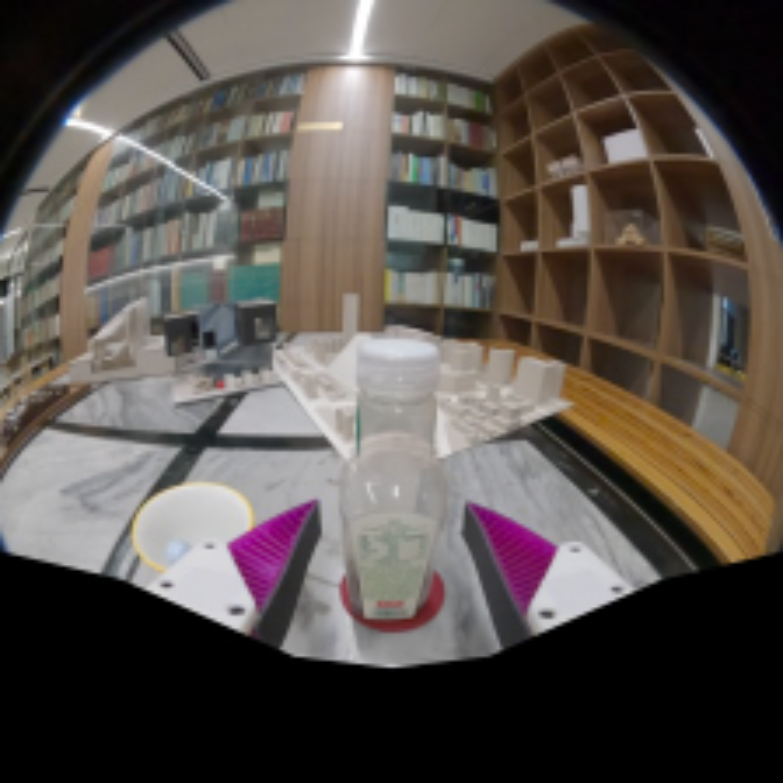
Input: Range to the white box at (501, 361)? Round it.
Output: approx. 78 cm
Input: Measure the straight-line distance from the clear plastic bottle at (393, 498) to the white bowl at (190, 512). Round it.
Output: approx. 18 cm
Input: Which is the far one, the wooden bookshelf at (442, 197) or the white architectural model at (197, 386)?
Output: the wooden bookshelf
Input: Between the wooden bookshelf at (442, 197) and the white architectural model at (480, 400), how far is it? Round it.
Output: approx. 245 cm
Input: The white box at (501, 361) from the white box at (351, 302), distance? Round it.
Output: approx. 58 cm
